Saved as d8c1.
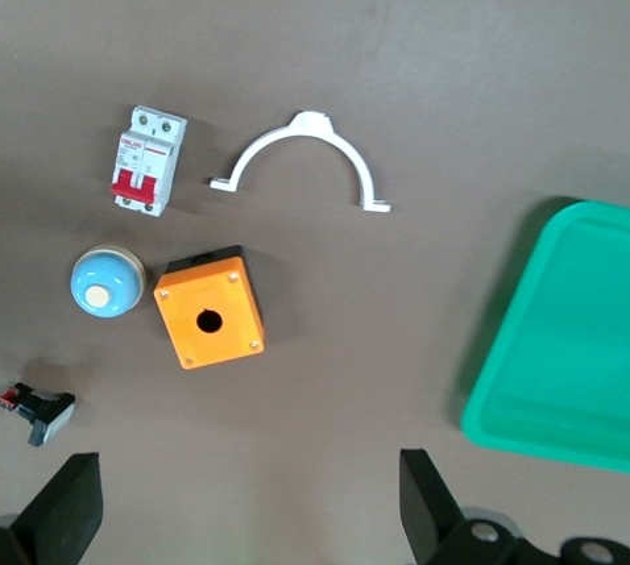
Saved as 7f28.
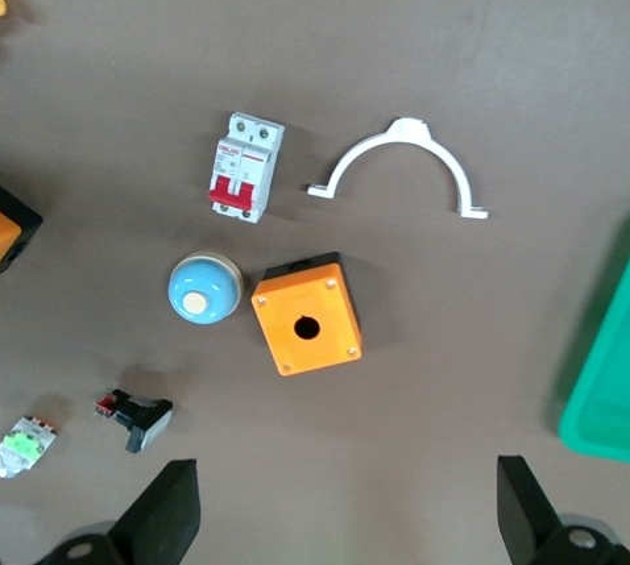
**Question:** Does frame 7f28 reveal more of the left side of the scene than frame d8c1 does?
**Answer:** Yes

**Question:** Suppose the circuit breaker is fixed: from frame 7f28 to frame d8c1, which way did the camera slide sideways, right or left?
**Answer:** Right

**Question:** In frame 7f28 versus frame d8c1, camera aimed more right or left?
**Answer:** Left

